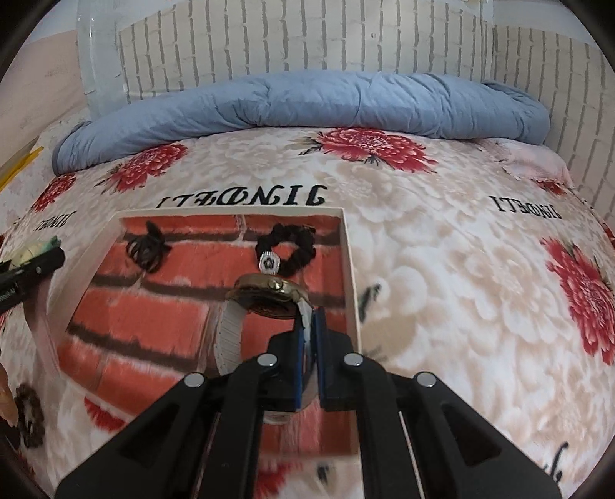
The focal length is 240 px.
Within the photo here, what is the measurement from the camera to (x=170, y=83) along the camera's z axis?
0.75 meters

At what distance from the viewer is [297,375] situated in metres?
0.07

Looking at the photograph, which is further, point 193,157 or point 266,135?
point 266,135

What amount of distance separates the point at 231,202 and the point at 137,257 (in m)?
0.15

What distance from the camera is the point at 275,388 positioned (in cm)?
6.8

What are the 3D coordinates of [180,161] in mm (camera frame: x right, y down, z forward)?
(-296, -209, 461)

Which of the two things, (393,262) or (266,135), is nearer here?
(393,262)

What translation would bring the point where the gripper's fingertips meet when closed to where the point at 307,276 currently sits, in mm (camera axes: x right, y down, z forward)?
(-2, -12, 103)

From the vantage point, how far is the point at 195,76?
74.9 cm

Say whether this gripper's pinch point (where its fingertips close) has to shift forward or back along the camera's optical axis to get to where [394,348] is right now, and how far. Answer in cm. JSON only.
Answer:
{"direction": "forward", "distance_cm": 4.8}

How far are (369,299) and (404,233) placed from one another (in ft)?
0.34

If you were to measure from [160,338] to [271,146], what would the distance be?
0.43 m

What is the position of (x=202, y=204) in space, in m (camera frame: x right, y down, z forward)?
(-0.157, -0.071, 0.324)

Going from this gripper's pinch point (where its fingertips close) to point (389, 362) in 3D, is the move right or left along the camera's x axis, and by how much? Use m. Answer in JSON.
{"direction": "right", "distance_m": 0.065}

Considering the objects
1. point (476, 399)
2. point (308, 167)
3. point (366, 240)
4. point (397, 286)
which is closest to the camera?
point (476, 399)

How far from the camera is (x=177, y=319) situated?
0.19m

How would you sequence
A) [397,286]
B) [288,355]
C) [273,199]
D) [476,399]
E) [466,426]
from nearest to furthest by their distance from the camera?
[466,426]
[288,355]
[476,399]
[397,286]
[273,199]

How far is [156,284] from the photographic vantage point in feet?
0.72

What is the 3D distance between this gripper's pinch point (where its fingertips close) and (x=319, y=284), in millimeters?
97

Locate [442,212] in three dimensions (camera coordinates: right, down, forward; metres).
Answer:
(0.192, -0.056, 0.296)

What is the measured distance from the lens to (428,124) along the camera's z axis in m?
0.53

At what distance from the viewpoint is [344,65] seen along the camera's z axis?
766mm

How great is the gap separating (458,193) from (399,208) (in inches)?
5.85

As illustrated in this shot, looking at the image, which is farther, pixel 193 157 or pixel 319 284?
pixel 193 157

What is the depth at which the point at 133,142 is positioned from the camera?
0.53 meters

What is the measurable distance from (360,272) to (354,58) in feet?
3.23

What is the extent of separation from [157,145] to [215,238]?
55.0 centimetres
